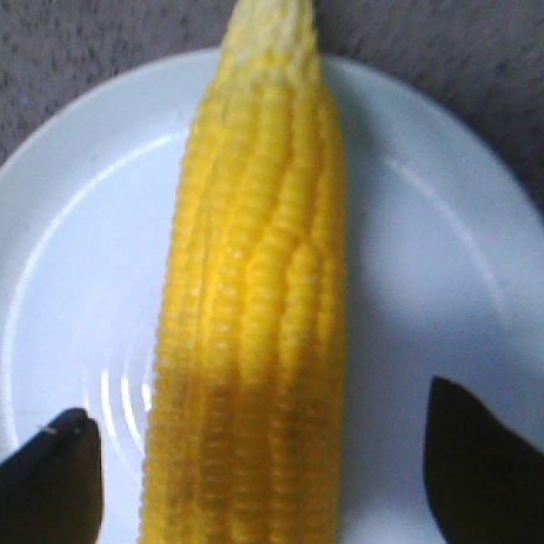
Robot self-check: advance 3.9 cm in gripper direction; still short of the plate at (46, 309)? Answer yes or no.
Yes
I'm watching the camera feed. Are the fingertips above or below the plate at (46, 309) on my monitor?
Below
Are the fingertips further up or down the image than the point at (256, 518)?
Up
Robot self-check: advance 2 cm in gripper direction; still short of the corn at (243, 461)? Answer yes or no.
No
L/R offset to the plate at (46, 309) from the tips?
Left: 69 mm
